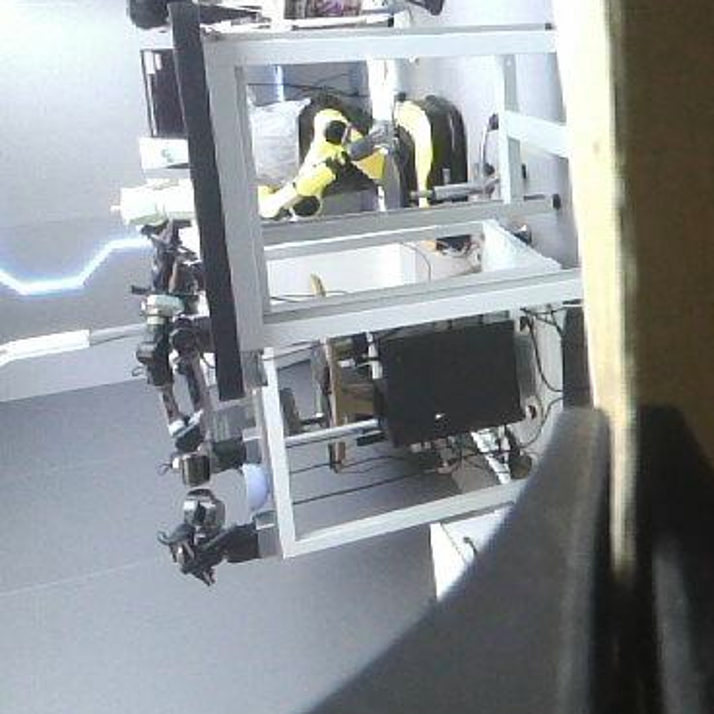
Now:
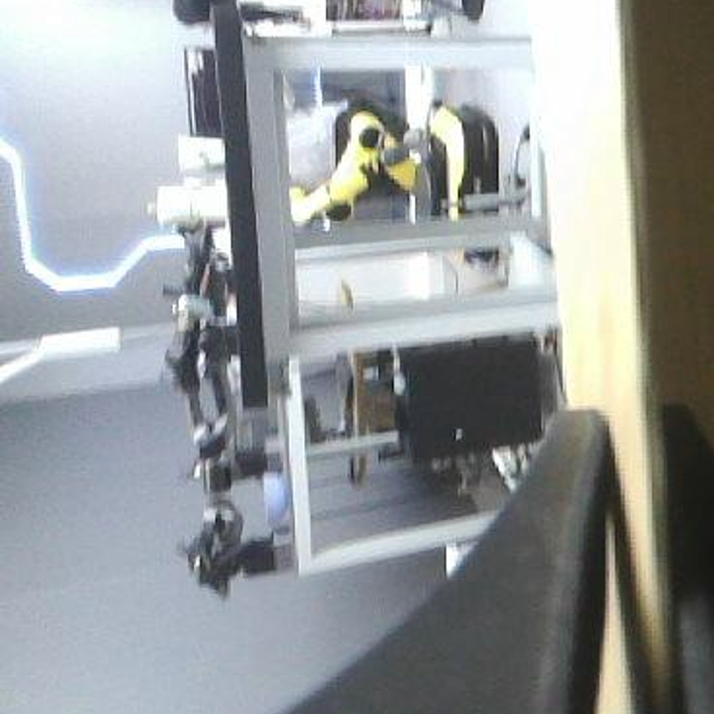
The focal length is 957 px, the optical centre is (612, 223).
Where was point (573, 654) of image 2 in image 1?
on the gripper
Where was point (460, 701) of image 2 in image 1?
on the gripper
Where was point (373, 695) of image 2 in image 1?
on the gripper
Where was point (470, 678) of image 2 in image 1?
on the gripper
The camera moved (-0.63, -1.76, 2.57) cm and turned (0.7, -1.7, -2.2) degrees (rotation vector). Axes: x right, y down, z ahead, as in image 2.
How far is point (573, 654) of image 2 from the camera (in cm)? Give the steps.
Same point in image 1: it moves with the camera, so can't triangulate
Depth by eye ≈ 7.0 cm
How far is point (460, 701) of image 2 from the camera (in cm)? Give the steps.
Same point in image 1: it moves with the camera, so can't triangulate
Depth by eye ≈ 6.2 cm
